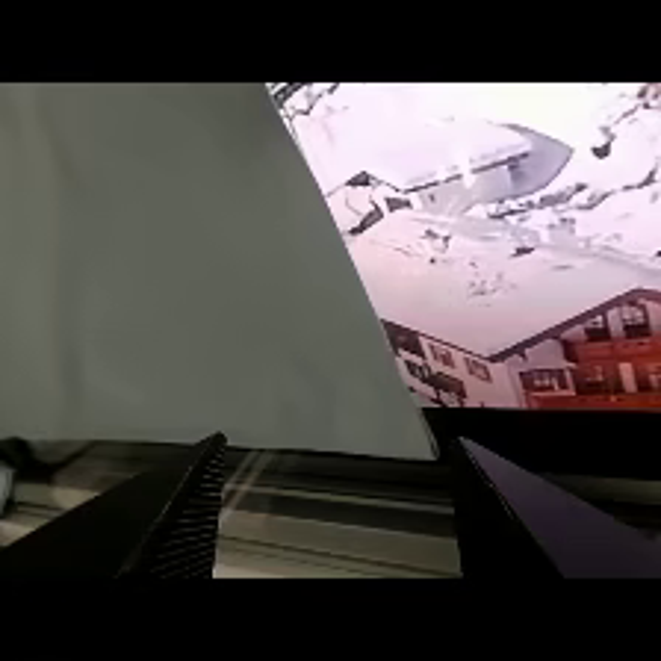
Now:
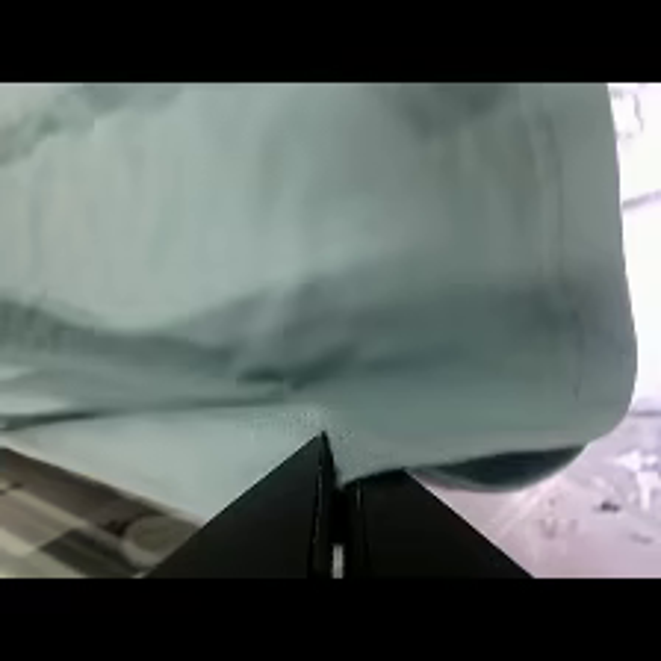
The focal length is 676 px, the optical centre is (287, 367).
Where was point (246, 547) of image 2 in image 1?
on the gripper
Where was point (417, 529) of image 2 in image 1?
on the gripper
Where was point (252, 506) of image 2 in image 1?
on the gripper
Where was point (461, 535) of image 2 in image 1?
on the gripper
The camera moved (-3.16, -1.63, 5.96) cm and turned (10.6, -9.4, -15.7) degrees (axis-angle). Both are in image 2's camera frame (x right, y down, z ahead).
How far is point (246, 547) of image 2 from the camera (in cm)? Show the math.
In image 1: it moves with the camera, so can't triangulate
Depth by eye ≈ 11.1 cm
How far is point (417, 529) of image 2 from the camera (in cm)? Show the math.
In image 1: it moves with the camera, so can't triangulate
Depth by eye ≈ 11.9 cm
